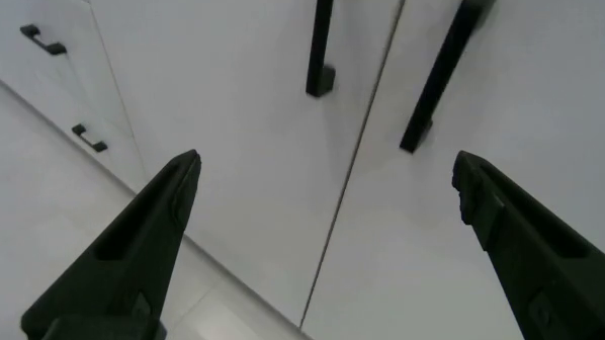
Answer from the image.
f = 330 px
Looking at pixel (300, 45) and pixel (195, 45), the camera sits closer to pixel (300, 45).
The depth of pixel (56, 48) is 0.54 metres.
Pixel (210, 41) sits 0.31 metres from the camera.
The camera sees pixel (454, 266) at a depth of 0.27 metres.
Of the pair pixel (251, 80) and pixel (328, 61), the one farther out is pixel (251, 80).
